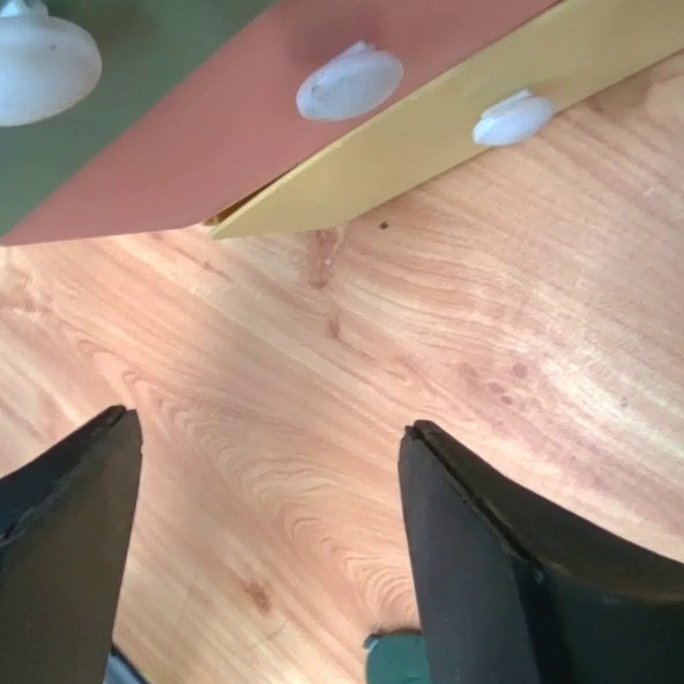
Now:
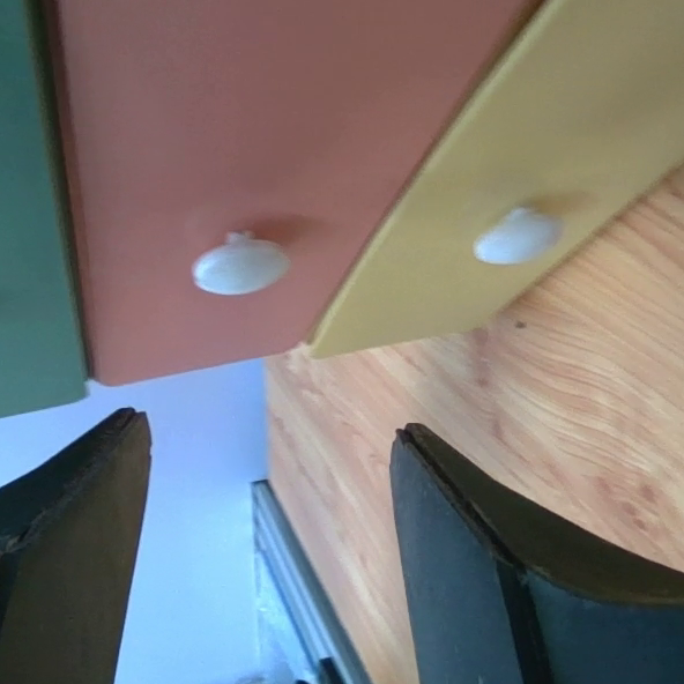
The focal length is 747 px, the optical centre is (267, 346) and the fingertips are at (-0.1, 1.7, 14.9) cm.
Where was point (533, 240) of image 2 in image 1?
[530, 124]
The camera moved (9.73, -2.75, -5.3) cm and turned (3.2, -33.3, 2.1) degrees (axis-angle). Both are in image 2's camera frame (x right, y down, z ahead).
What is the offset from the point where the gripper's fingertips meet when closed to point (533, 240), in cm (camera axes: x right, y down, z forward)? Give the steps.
In image 1: (530, 124)
Lens distortion: small
Corrected for the turn = (530, 124) rotated by (-3.2, 33.3, -2.1) degrees = (1215, 38)
Disparity in x = 1215 - 533 = 682 px
Pixels from centre = 1215 - 267 = 948 px
Depth = (focal length * move right - pixels from centre * move ahead) / disparity = (747 * 9.73 - 948 * (-5.3)) / 682 = (7268.31 - (-5024.4)) / 682 = 12292.71 / 682 = 18.0 cm
Right of the camera = (x - centre x) * depth / focal length = (533 - 267) * 18.0 / 747 = 6.4 cm
Down from the camera = (y - centre y) * depth / focal length = (240 - 346) * 18.0 / 747 = -2.6 cm
From the fingertips = (right, down, depth) - fingertips = (6.4, -2.6, 18.0) - (-0.1, 1.7, 14.9) = (6.5, -4.3, 3.1) cm
Would the fingertips close on that exact spot? no
